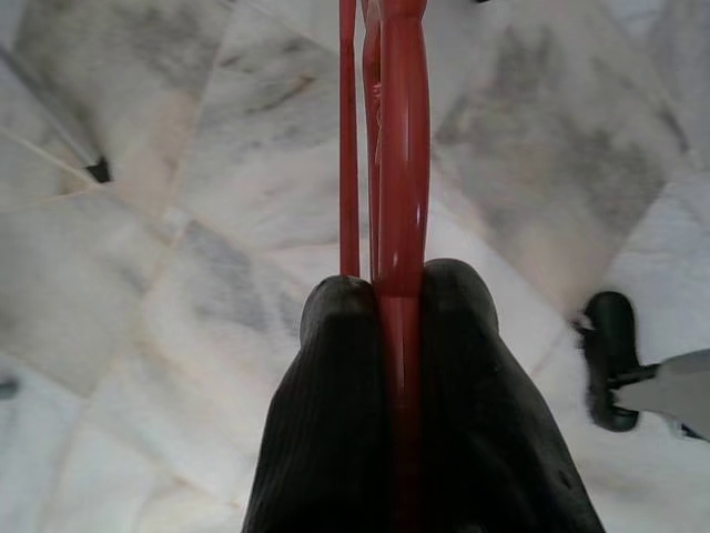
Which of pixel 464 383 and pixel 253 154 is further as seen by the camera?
pixel 253 154

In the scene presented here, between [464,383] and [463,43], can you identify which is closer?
[464,383]

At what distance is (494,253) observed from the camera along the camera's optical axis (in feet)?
2.069

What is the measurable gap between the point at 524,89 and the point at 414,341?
64.6cm

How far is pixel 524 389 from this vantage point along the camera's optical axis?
0.063 m

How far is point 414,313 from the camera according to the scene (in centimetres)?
7.7

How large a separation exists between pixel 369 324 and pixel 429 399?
1.5cm

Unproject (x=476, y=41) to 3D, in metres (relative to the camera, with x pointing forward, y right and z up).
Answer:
(0.626, 0.164, 0.314)

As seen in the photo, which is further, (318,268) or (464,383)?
(318,268)

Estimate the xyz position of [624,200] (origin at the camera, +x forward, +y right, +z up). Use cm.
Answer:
(62.0, 36.5, 9.2)

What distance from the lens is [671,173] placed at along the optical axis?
61.7 cm

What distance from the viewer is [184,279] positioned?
2.186 ft

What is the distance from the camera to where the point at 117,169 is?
2.190 feet

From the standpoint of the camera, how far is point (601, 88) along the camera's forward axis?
0.619 meters

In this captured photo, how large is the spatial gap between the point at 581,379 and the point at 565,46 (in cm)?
46.2

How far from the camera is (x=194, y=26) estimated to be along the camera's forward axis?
2.149 feet

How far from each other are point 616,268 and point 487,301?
2.093 feet
